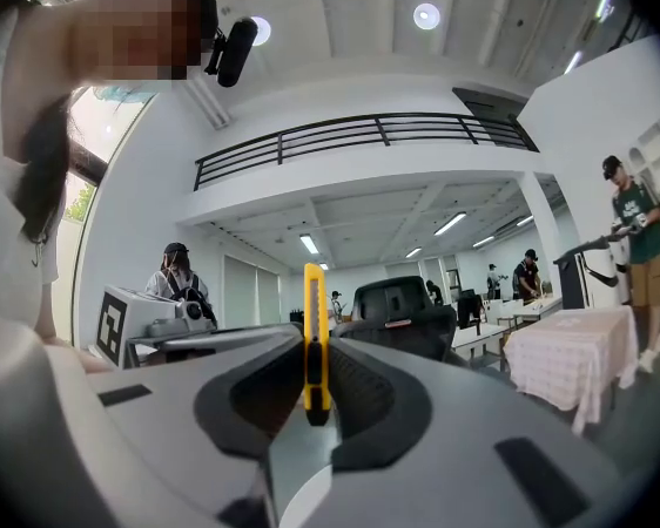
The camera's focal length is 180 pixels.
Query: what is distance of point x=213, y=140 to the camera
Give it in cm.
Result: 257.0 cm
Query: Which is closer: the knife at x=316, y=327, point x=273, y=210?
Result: The knife at x=316, y=327
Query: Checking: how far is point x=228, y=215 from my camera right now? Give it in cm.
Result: 225.1 cm
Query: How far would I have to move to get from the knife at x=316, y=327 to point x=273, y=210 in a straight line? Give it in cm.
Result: 288.1 cm
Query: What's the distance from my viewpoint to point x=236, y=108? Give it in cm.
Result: 249.9 cm
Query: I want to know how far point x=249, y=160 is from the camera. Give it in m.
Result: 2.313 m
